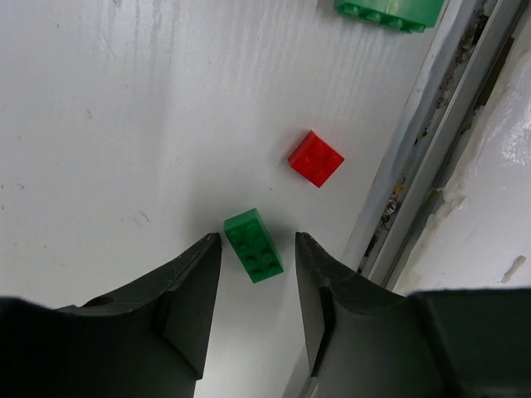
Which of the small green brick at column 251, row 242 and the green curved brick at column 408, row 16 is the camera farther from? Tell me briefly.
The small green brick is deeper.
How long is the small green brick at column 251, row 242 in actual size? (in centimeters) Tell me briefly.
I'd put the small green brick at column 251, row 242 at 3.2 cm.
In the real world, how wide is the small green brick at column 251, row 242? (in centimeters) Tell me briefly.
1.6 cm wide.
